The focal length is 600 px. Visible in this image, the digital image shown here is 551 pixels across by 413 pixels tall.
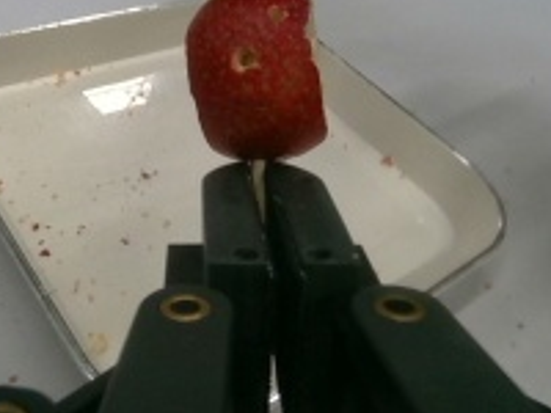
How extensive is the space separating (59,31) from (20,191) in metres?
0.07

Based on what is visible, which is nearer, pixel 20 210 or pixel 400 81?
pixel 20 210

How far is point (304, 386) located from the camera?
0.259ft

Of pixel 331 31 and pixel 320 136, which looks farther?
pixel 331 31

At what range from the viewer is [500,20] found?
1.181ft

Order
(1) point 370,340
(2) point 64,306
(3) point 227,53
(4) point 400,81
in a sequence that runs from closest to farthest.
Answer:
(1) point 370,340, (3) point 227,53, (2) point 64,306, (4) point 400,81

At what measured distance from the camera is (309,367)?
3.09 inches

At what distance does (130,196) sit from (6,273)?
0.04 metres

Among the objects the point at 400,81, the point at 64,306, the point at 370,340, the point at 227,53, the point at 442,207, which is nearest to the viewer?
the point at 370,340

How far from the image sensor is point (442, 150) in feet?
0.72

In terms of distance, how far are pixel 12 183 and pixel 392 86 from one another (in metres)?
0.17

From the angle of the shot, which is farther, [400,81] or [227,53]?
[400,81]

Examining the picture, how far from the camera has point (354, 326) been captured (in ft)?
0.23

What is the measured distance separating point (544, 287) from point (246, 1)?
161 mm

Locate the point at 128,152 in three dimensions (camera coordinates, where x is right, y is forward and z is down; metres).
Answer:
(-0.049, 0.194, -0.018)

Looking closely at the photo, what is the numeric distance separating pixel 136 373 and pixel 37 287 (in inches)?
3.32

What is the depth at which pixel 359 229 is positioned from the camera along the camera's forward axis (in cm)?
20.2

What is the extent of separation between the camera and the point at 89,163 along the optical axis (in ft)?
0.61

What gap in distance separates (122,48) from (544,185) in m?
0.18

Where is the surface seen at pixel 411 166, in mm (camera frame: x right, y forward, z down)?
(49, 228, -15)

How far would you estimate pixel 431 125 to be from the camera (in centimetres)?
26.3

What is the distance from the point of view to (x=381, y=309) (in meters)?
0.07

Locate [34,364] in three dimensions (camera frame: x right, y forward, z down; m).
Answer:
(-0.059, 0.141, 0.039)
